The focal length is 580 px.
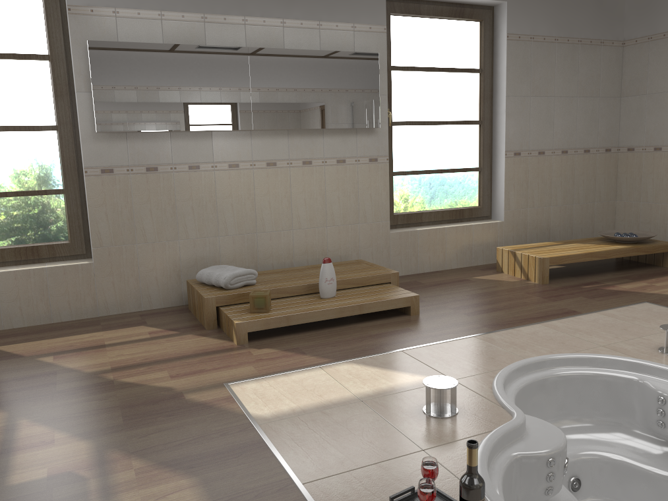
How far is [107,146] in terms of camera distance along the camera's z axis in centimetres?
408

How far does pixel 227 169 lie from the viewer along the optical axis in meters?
4.46

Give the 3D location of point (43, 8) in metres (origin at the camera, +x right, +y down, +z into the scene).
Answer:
(-1.97, -1.64, 3.96)

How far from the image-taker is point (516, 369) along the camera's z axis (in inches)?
116

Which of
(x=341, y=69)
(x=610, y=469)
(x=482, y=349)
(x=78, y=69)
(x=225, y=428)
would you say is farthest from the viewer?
(x=341, y=69)

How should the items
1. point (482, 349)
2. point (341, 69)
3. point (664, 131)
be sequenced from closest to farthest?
1. point (482, 349)
2. point (341, 69)
3. point (664, 131)

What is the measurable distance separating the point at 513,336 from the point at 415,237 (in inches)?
75.5

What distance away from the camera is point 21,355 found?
3.43 meters

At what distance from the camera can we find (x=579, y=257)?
4.82 metres

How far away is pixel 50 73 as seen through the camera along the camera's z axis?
13.2ft

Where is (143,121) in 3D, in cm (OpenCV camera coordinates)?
(-133, -90, 408)

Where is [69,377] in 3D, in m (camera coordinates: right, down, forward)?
(-1.38, 0.66, 3.06)

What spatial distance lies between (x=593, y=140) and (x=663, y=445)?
3914 millimetres

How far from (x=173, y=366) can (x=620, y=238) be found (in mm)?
4008

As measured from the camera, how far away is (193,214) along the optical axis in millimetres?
4398

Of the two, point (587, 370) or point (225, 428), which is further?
point (587, 370)

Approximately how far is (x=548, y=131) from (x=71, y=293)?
451cm

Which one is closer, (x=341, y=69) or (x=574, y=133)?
(x=341, y=69)

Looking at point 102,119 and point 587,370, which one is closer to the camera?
point 587,370

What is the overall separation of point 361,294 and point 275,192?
118 cm

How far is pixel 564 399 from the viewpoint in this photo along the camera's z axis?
3049 mm

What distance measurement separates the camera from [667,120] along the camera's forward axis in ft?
18.4

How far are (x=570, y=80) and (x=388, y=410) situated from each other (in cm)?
450
